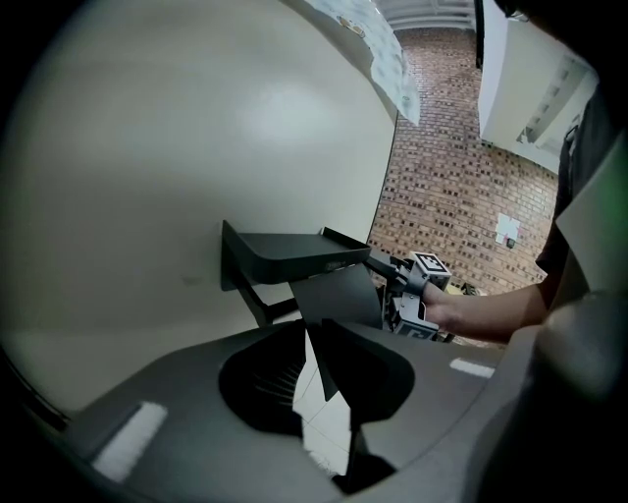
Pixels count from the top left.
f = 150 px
Please estimate how far pixel <422, 287> lies from pixel <282, 262>. (in centimeters) Tell me briefly. -> Straight line: 21.2 cm.
Are the camera and pixel <226, 186> more than 6 cm apart? -> Yes
What is the direct line distance between pixel <220, 227> and pixel <305, 188>, in centimeters? Tell me briefly. -> Around 12.3 cm.
From where this photo was taken, how far away is pixel <394, 228>, in centimeters? Tell me briefly. -> Around 165.7 cm.
Estimate how far from the lens pixel <282, 262> is. (in centimeters) Tell me briefly. -> Approximately 10.7 cm.
distance camera pixel <305, 188>
(in centimeters) Answer in a sentence. -> I'd estimate 19.9 cm.
From the viewpoint of this shot, is pixel <220, 227> under 6 cm away? -> No
